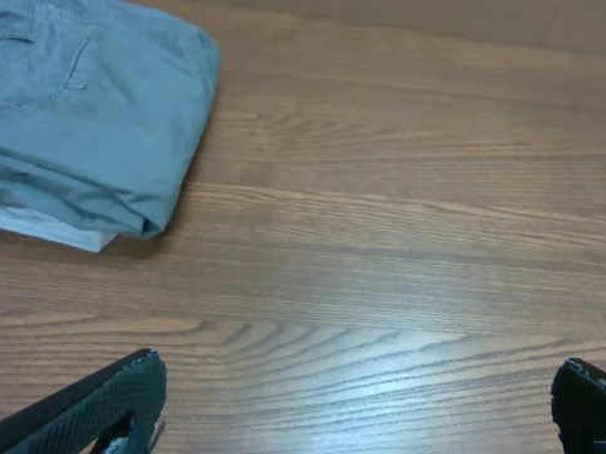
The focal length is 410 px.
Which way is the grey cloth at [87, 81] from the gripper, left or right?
left

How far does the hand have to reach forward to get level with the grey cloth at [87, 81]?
about 33.6 cm

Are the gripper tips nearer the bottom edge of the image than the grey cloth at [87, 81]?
yes

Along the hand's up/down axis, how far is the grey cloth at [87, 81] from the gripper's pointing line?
up 2.8 cm

